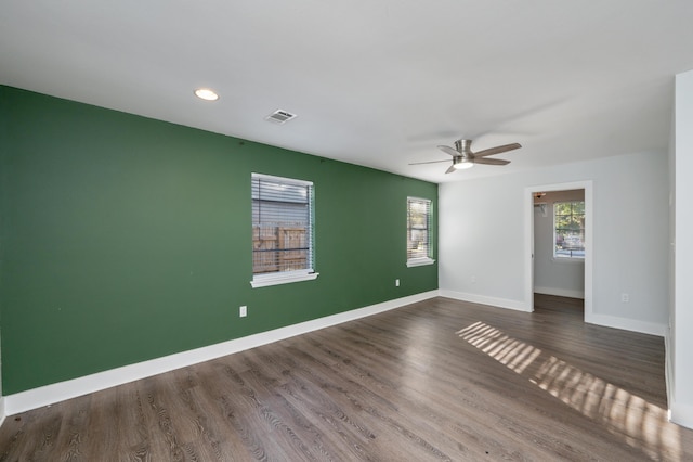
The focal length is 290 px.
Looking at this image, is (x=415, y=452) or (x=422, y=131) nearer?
(x=415, y=452)

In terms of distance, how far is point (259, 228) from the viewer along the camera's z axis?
12.0 ft

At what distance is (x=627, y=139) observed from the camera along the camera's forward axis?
343 cm

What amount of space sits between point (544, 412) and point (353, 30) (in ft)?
9.74

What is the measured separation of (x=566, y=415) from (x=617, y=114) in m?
2.71

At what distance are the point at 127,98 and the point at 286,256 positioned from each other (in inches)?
91.7

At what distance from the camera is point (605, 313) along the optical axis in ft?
14.0

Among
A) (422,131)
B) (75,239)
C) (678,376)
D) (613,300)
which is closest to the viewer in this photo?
(678,376)

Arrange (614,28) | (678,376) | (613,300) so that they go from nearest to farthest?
(614,28) < (678,376) < (613,300)

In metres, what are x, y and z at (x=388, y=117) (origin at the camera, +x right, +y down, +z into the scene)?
(0.41, -1.11, 2.83)

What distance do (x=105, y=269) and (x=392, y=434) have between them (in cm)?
277

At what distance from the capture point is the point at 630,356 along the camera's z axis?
321 centimetres

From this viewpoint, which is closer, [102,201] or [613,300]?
[102,201]

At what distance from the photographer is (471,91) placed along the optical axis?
7.58 ft

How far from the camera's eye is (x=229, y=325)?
334 cm

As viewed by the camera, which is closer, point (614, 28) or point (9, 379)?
point (614, 28)

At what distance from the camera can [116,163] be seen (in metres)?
2.68

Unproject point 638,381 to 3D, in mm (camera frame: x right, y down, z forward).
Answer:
(2701, 1388, 2678)

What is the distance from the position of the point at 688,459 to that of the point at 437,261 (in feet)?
15.2

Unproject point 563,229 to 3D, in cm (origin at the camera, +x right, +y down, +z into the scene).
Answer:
(480, -4, 640)

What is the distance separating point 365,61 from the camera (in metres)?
1.91

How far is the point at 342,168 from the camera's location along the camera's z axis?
4512mm

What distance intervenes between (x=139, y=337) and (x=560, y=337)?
493 centimetres
